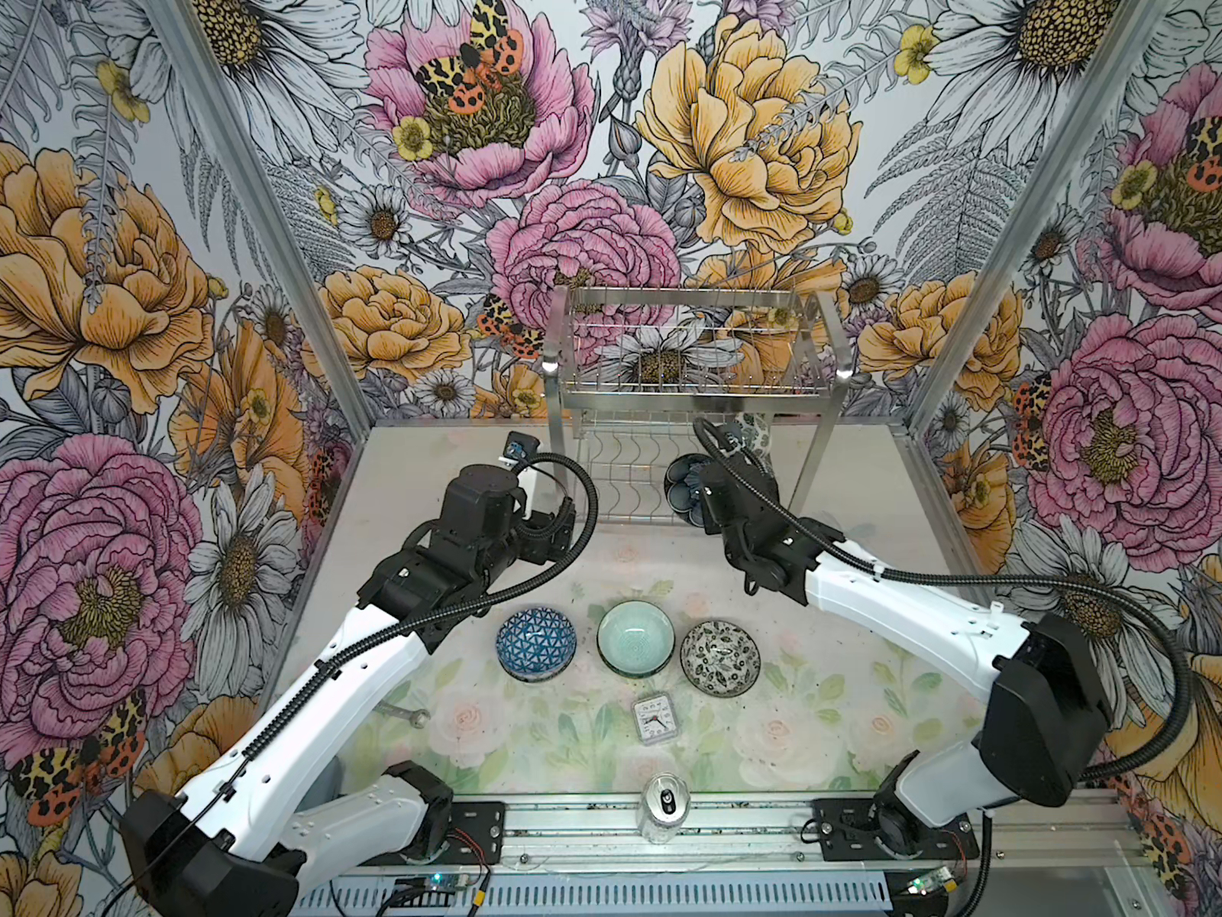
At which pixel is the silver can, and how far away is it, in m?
(666, 798), 0.655 m
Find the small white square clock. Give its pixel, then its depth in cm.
(656, 720), 82.6 cm
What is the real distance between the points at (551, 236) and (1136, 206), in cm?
81.1
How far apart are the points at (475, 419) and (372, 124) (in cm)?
57.8
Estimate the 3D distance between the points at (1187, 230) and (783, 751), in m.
0.827
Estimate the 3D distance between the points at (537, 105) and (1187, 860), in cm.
127.1
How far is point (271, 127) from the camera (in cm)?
82.1
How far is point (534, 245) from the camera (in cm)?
96.7
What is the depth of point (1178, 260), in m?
0.702
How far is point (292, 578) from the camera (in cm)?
100.0
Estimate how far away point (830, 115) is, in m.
0.833
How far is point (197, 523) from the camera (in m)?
0.772
